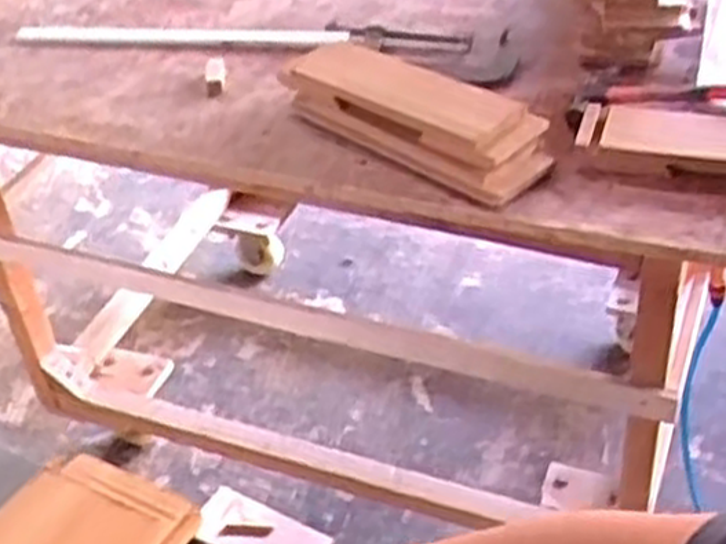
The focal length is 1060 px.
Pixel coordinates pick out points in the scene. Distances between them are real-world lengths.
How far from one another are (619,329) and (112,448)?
3.123ft

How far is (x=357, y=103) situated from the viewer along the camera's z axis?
120.0cm

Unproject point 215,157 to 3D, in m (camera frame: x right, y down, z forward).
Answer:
(-0.171, -0.133, 1.231)

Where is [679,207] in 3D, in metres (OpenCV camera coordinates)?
(0.316, -0.065, 1.049)

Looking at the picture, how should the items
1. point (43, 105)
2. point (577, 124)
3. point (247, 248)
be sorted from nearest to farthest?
point (577, 124) < point (43, 105) < point (247, 248)

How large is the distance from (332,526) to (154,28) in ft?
2.79

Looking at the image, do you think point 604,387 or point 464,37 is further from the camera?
point 464,37

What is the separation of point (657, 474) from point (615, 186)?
49.8 cm

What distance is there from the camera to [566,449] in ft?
6.10

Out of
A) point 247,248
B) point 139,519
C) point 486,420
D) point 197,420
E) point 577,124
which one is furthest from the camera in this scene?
point 247,248

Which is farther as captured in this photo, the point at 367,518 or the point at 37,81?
the point at 367,518

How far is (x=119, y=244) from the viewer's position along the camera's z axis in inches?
96.59

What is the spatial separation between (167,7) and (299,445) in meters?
0.69

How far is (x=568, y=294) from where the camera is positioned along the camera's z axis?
7.066 feet

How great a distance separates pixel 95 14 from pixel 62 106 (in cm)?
28.4

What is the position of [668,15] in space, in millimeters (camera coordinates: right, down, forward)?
(357, -299, 1226)

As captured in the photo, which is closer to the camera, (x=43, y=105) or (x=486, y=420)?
(x=43, y=105)

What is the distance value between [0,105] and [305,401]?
869 millimetres

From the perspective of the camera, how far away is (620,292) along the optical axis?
6.136 feet

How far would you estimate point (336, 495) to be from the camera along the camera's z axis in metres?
1.74

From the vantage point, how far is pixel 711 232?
1015 millimetres

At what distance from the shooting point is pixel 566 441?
1.87 m

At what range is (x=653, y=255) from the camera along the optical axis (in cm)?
101.6
